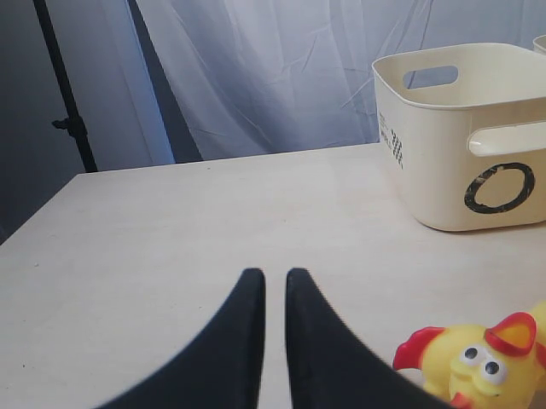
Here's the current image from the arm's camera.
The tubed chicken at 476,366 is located 17.2cm from the end effector's fingertips.
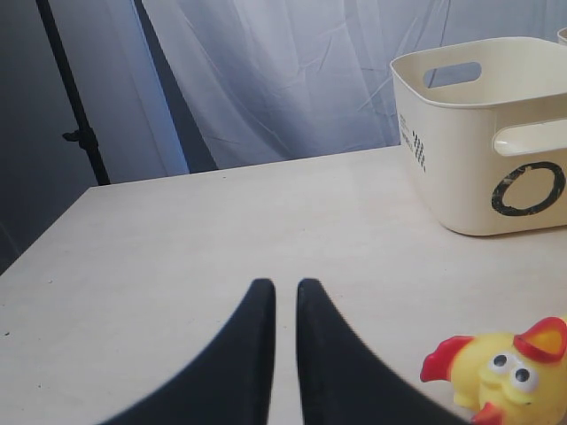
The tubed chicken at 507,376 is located 17.4cm from the end effector's fingertips.
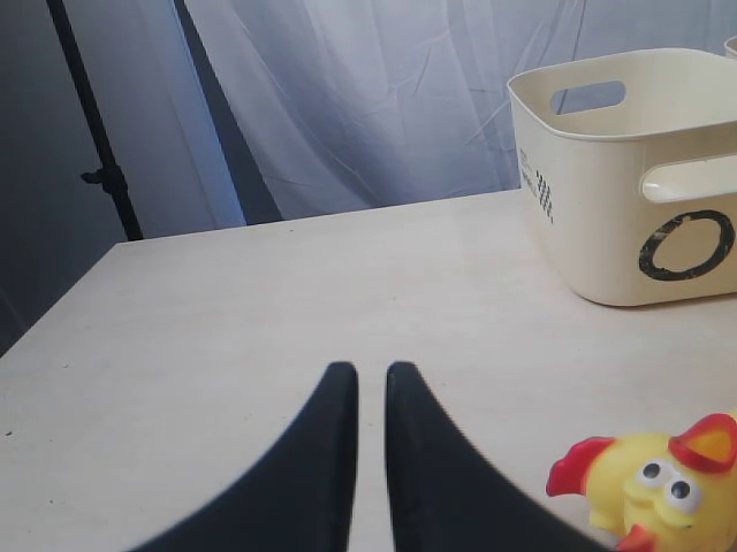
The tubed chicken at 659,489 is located 17.4cm from the end effector's fingertips.
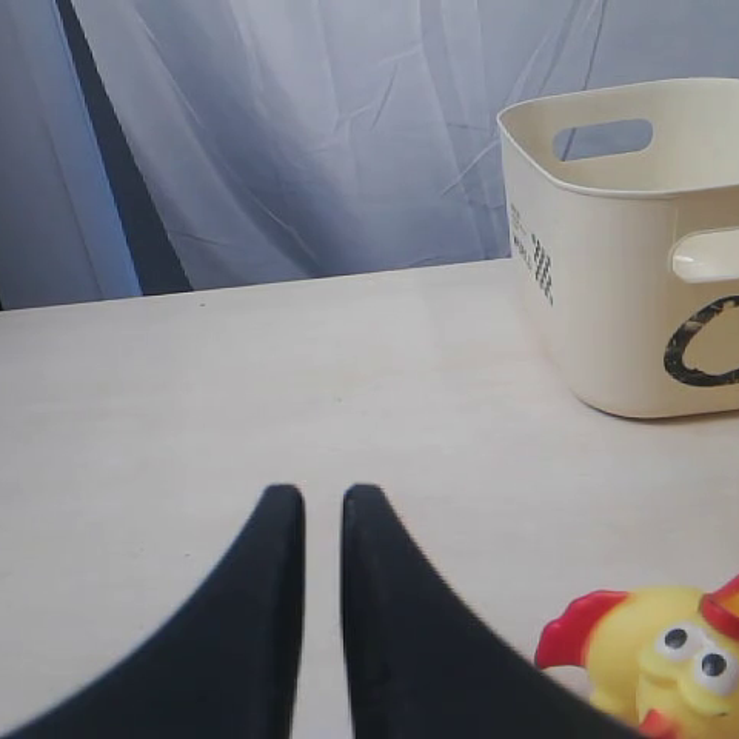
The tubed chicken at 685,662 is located 17.3cm from the end effector's fingertips.
